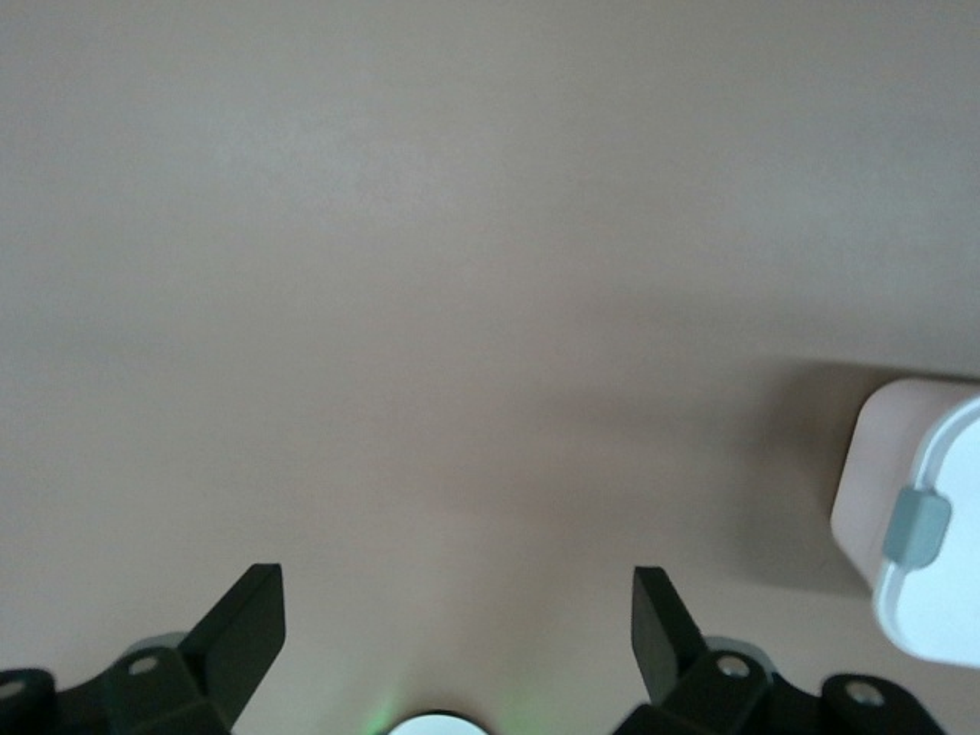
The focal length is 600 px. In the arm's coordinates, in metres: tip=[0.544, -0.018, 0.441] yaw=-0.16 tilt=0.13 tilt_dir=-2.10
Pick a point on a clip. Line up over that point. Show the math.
Clip: at (917, 525)
Going straight down, the gripper lands at: (504, 345)
Error right in the picture: about 0.322 m
Error up in the picture: about -0.120 m
Picture right, in the arm's axes = (cos(yaw), sin(yaw)) = (cos(-0.16), sin(-0.16)) = (0.987, -0.159)
Picture up, in the arm's axes = (-sin(yaw), cos(yaw)) = (0.159, 0.987)
Move = error right * picture right + error up * picture up = 0.322 * (0.987, -0.159) + (-0.120) * (0.159, 0.987) = (0.299, -0.170) m
Target = tip + move = (0.544, -0.018) + (0.299, -0.170) = (0.843, -0.188) m
Length of the move = sqrt(0.299^2 + (-0.170)^2) = 0.344 m
Lined up to begin with (within 0.02 m)? 0.344 >= 0.02, so no
